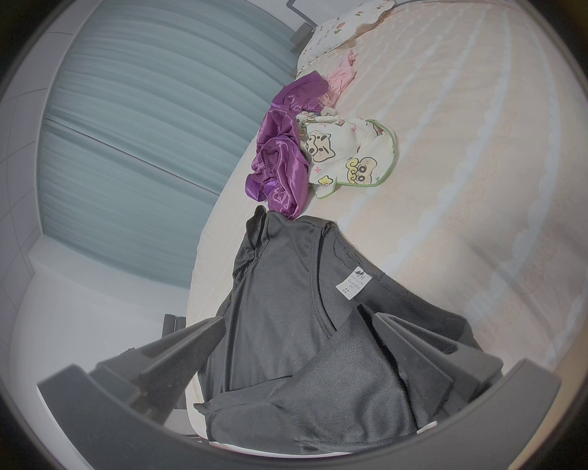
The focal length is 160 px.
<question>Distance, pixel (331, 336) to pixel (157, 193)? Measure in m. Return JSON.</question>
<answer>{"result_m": 1.906}</answer>
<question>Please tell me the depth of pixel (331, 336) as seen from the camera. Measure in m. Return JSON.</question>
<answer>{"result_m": 0.143}</answer>
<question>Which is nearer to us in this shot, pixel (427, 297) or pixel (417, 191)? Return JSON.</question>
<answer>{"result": "pixel (427, 297)"}</answer>
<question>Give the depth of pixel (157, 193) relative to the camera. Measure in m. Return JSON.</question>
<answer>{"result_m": 1.312}</answer>
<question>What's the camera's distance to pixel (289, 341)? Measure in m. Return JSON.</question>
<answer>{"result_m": 0.179}</answer>
